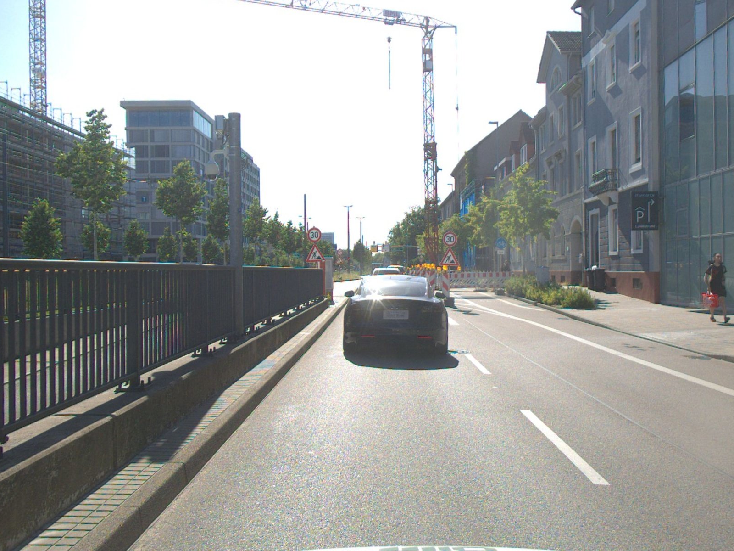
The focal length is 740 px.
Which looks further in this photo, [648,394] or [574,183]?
[574,183]

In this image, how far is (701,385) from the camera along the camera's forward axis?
10.4m

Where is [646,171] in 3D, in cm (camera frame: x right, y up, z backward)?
(1193, 420, -3108)

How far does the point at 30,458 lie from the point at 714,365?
12.0m

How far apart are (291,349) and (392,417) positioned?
519 cm

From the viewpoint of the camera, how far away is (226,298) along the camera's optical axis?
9659 mm

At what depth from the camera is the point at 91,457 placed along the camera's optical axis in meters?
4.58

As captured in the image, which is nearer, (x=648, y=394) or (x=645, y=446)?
(x=645, y=446)

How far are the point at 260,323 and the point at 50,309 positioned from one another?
764cm

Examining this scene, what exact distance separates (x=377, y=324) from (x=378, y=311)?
22 cm

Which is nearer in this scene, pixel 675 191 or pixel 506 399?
pixel 506 399

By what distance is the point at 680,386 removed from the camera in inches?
409

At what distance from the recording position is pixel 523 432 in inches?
284

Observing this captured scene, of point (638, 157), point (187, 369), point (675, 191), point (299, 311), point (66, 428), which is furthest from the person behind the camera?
point (638, 157)

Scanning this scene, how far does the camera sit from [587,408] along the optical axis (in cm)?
861

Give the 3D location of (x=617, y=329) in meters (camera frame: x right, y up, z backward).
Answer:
(7.07, -1.45, -20.66)

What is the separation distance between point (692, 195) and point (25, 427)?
26925mm

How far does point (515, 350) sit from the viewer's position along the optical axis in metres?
15.0

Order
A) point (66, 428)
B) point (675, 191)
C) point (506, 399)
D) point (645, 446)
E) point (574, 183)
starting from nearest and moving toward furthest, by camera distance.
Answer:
point (66, 428)
point (645, 446)
point (506, 399)
point (675, 191)
point (574, 183)

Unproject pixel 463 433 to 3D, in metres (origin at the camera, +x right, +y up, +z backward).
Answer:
(0.93, -1.45, -7.13)

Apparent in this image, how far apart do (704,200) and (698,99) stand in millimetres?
3503

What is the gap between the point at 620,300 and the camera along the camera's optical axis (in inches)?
1228

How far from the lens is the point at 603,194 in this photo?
35918 mm
